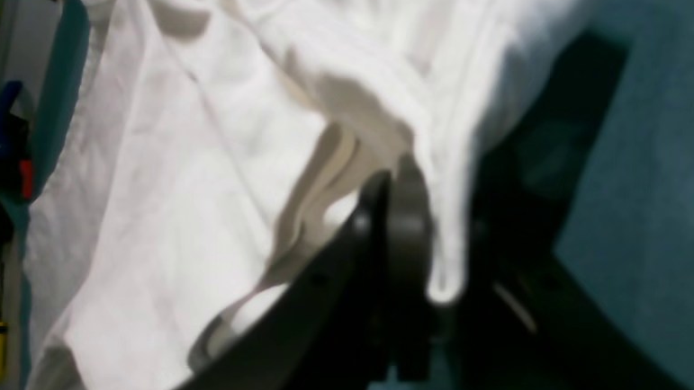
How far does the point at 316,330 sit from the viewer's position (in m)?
0.072

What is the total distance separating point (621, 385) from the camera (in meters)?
0.054

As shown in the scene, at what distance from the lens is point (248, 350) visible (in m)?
0.069

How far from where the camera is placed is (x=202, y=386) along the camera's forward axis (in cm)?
6.2
